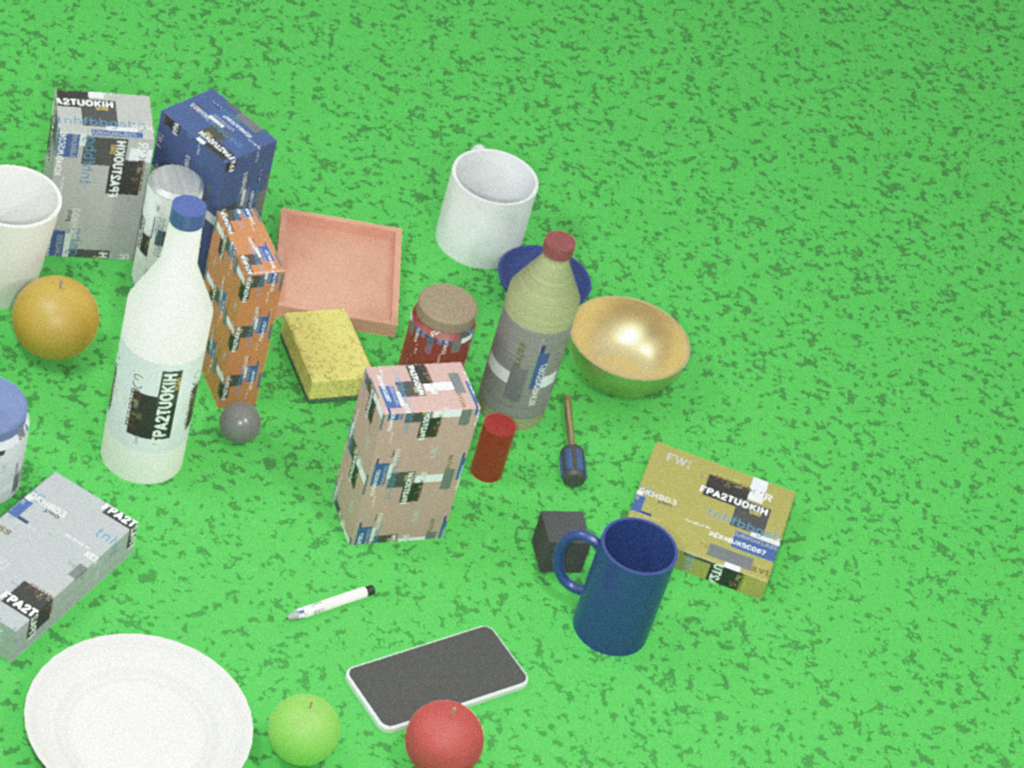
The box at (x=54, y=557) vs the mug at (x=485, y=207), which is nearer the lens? box
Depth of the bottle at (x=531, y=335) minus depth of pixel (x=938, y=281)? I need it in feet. -1.3
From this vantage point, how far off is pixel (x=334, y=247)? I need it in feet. 9.5
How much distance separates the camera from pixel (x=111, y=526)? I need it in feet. 8.2
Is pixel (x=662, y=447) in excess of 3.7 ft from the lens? yes
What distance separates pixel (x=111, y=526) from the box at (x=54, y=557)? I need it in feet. 0.2
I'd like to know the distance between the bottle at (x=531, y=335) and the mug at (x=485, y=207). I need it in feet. 0.8
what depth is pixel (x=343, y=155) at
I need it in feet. 9.9
